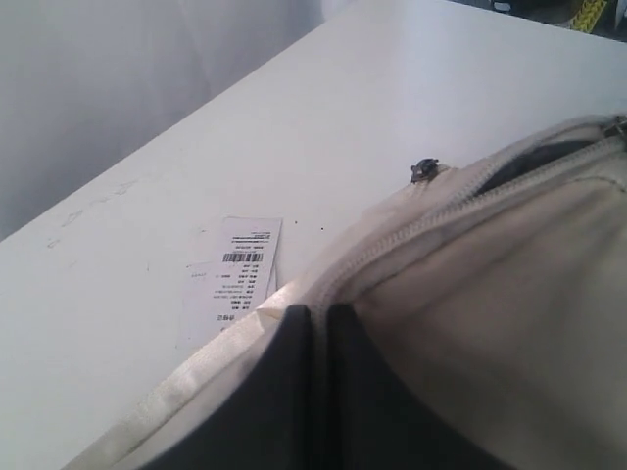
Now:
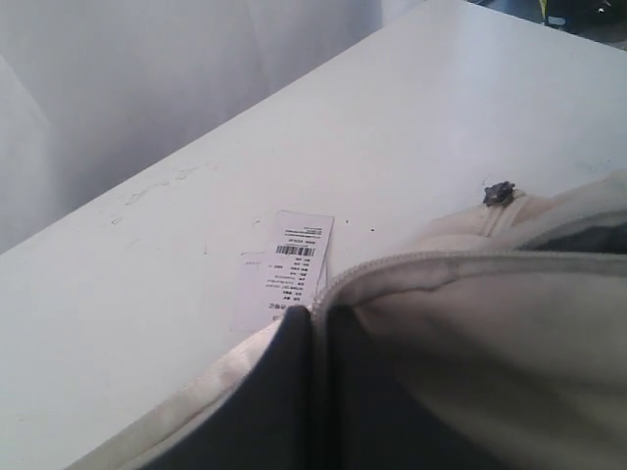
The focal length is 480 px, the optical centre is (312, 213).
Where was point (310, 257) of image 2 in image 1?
[258, 262]
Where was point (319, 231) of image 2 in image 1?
[268, 235]
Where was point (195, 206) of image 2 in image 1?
[136, 220]
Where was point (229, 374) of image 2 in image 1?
[175, 396]
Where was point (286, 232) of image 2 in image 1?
[233, 239]
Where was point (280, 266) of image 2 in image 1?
[228, 276]
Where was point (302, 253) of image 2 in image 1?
[250, 259]
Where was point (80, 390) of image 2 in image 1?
[17, 429]
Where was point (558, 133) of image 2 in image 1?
[501, 114]
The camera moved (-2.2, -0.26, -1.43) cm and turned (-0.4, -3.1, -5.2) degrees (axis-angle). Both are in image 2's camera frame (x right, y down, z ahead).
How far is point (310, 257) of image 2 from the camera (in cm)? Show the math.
Match in image 1: (258, 262)
Lens distortion: small
Corrected for the turn = (258, 262) rotated by (0.4, 3.1, 5.2) degrees = (280, 254)
Shift in x = 280 − 310 = -30 px
Pixels from centre = 280 − 312 = -32 px
Depth = (focal length × move right − pixels from centre × move ahead) ÷ shift = (480 × (-2.2) − (-32) × (-1.43)) ÷ (-30) = (-1056 − 45.76) ÷ (-30) = -1101.76 ÷ (-30) = 36.7 cm
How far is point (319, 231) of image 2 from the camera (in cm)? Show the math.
Match in image 1: (268, 235)
Lens distortion: small
Corrected for the turn = (268, 235) rotated by (0.4, 3.1, 5.2) degrees = (292, 229)
Shift in x = 292 − 319 = -27 px
Pixels from centre = 292 − 312 = -20 px
Depth = (focal length × move right − pixels from centre × move ahead) ÷ shift = (480 × (-2.2) − (-20) × (-1.43)) ÷ (-27) = (-1056 − 28.6) ÷ (-27) = -1084.6 ÷ (-27) = 40.2 cm
